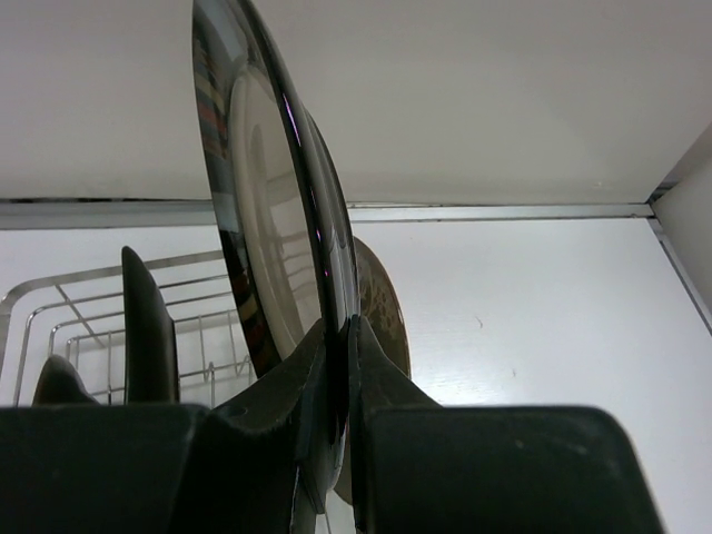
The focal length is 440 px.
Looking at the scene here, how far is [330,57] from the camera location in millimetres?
439

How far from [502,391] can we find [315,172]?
16.64 inches

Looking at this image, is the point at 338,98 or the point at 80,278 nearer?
the point at 80,278

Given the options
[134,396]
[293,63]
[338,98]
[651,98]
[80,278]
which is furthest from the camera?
[651,98]

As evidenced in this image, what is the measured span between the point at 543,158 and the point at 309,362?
580 millimetres

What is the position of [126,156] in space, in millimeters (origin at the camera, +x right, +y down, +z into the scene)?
(-273, -134, 514)

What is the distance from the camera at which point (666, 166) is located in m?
0.627

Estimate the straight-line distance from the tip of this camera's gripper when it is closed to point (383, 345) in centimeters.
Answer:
17.7

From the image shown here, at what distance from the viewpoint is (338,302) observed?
0.130m

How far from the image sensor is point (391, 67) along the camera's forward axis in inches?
17.94

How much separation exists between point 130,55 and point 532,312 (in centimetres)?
51.7

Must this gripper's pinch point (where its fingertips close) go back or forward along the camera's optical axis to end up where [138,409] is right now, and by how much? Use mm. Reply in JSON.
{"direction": "back", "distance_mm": 114}

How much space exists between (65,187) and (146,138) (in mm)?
142

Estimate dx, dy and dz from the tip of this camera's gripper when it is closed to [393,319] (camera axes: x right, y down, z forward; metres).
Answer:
(0.029, 0.014, 0.150)

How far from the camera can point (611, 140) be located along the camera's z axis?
57.4cm

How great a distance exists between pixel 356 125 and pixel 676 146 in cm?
44.8

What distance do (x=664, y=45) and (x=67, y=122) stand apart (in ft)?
2.121

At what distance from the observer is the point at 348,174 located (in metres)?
0.576

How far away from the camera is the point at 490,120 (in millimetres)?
527

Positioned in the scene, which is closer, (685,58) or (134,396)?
(134,396)

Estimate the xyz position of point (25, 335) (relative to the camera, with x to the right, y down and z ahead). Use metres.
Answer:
(-0.351, 0.069, 0.457)

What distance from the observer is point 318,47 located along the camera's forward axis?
1.408ft

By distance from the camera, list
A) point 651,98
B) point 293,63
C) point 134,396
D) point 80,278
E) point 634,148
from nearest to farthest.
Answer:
point 134,396
point 80,278
point 293,63
point 651,98
point 634,148

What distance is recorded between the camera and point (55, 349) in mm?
456

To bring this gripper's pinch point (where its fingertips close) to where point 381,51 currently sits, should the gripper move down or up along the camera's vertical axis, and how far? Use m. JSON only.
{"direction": "up", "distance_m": 0.239}

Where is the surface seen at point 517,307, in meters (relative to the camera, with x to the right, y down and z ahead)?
(0.196, 0.046, 0.540)

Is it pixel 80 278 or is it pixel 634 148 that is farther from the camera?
pixel 634 148
